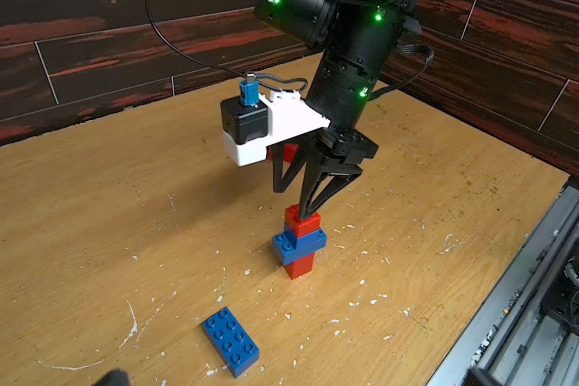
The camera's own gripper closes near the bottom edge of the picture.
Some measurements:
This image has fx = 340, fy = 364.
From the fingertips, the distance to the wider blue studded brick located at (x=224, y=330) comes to 0.30 m.
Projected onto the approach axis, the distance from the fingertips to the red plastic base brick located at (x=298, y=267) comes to 0.29 m.
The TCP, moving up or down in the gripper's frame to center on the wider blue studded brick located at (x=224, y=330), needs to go 0.21 m down.
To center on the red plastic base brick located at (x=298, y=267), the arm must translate right.
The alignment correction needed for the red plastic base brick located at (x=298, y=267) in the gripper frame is 0.01 m right and 0.19 m down.
